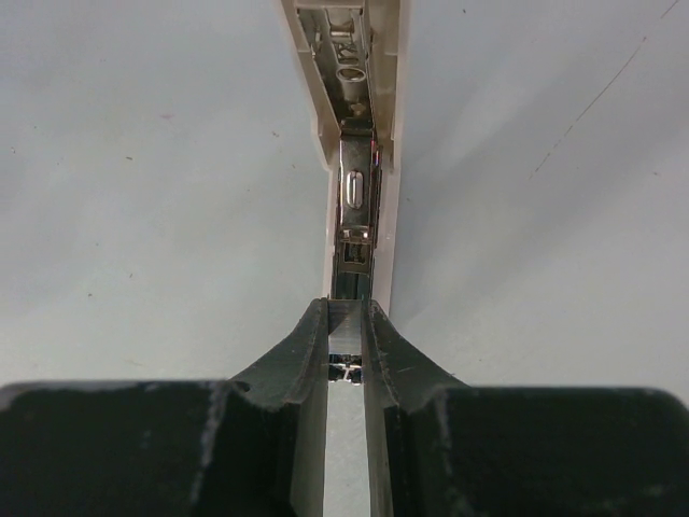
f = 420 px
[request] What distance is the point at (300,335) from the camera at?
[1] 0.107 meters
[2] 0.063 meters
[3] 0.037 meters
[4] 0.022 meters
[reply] [1]
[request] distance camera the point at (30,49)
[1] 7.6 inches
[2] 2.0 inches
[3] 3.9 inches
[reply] [1]
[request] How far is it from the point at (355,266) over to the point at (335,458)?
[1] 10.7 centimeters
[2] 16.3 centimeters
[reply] [1]
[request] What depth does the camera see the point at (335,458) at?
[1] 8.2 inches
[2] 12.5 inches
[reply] [1]
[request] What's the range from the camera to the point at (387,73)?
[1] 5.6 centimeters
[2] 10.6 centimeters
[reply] [2]
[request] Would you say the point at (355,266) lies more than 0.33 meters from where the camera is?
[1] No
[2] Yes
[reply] [1]
